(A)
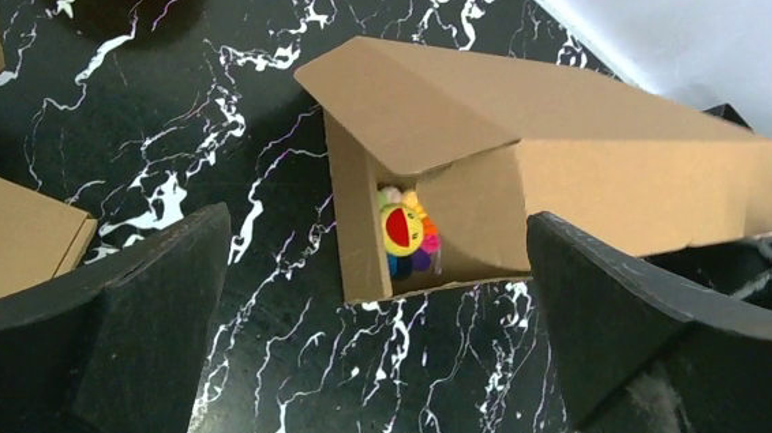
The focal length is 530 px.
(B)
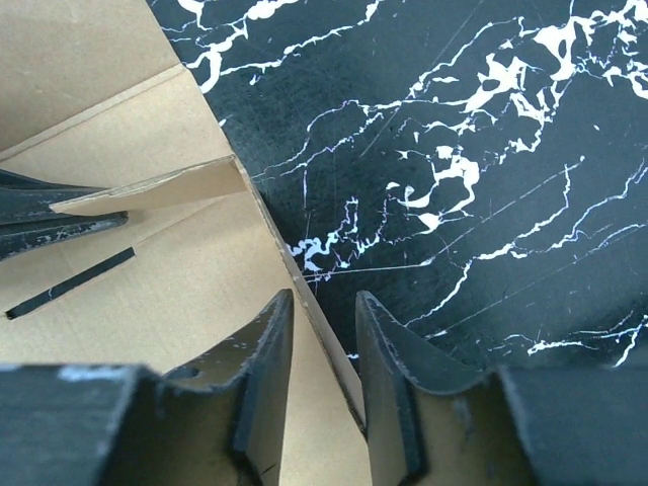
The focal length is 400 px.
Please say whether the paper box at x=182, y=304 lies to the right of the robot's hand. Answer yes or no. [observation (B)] No.
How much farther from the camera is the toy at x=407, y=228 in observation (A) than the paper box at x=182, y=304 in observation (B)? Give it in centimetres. 21.7
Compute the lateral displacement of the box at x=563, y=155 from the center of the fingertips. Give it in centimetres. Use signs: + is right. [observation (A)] +8.1
